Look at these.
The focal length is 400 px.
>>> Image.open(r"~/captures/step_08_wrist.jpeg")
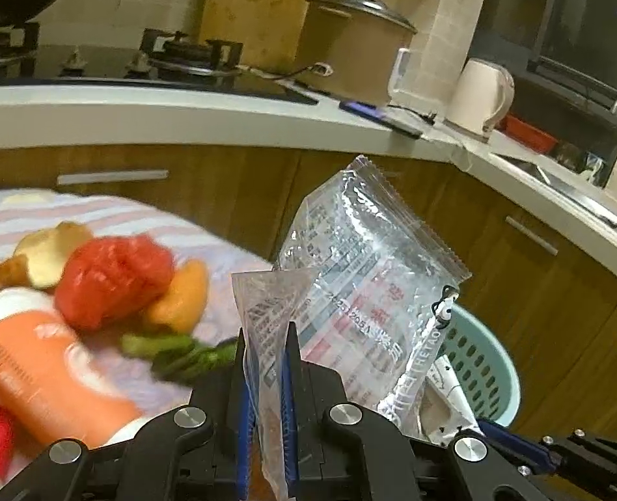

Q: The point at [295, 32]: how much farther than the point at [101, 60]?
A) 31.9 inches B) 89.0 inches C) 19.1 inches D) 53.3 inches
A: C) 19.1 inches
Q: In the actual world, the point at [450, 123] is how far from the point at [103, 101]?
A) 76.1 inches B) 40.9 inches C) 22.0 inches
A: B) 40.9 inches
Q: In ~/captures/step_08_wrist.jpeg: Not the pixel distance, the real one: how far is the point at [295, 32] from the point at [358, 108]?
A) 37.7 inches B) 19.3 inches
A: B) 19.3 inches
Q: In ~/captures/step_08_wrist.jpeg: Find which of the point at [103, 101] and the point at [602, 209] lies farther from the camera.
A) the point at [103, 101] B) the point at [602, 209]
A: B) the point at [602, 209]
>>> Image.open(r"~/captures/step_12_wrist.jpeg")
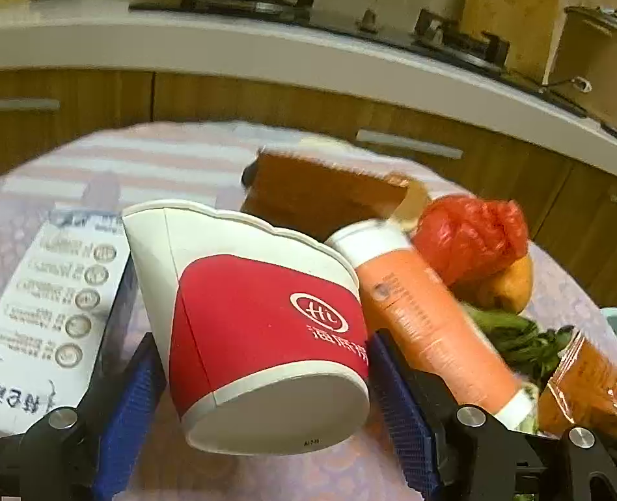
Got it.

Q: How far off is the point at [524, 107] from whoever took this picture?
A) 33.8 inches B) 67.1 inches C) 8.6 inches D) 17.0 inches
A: D) 17.0 inches
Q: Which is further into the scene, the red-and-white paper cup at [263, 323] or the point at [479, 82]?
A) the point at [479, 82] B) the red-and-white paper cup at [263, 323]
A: A) the point at [479, 82]
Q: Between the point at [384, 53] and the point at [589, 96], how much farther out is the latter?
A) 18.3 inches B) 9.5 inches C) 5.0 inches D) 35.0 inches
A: B) 9.5 inches
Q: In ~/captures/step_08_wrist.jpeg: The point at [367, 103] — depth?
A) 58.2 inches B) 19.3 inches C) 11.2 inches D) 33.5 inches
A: D) 33.5 inches
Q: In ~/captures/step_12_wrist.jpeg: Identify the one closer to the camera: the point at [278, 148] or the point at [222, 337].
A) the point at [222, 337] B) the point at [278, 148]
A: A) the point at [222, 337]
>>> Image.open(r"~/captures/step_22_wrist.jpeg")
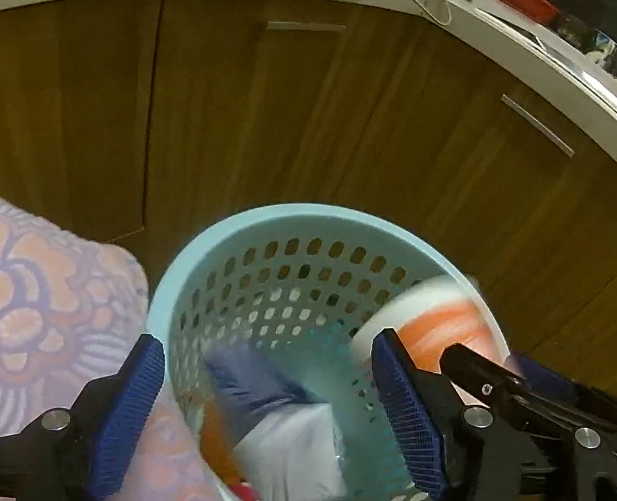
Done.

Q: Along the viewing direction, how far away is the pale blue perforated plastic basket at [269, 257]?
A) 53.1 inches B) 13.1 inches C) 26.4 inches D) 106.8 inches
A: B) 13.1 inches
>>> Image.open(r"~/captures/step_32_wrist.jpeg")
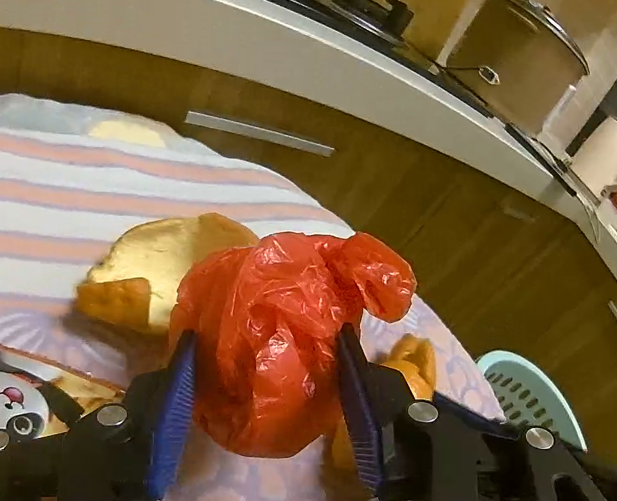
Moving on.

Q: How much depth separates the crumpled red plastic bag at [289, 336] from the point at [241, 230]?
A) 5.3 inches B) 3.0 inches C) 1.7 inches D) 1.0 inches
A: B) 3.0 inches
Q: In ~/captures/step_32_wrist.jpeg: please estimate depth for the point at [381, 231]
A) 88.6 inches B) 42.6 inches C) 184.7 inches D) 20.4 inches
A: D) 20.4 inches
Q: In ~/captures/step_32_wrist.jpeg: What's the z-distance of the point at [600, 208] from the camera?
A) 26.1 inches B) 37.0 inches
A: B) 37.0 inches
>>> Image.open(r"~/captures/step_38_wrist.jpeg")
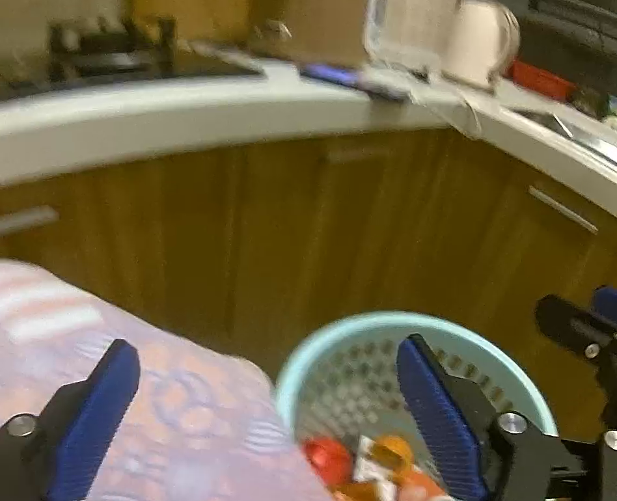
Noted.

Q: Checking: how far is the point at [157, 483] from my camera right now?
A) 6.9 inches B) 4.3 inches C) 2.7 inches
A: A) 6.9 inches
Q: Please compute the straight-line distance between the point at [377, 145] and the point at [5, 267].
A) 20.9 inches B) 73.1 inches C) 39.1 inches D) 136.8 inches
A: A) 20.9 inches
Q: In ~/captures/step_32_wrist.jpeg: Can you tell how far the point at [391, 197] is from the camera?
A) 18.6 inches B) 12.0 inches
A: A) 18.6 inches
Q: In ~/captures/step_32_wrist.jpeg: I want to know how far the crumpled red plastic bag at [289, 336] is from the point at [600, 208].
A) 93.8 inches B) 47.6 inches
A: B) 47.6 inches
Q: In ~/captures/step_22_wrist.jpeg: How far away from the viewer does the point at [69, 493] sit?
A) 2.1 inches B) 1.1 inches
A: A) 2.1 inches
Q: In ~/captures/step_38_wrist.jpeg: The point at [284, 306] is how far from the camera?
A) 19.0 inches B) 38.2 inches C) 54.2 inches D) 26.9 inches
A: D) 26.9 inches
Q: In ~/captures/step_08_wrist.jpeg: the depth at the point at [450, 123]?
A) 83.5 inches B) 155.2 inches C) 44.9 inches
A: C) 44.9 inches
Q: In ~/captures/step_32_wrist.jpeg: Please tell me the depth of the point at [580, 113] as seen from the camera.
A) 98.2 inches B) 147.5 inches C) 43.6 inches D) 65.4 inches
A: C) 43.6 inches
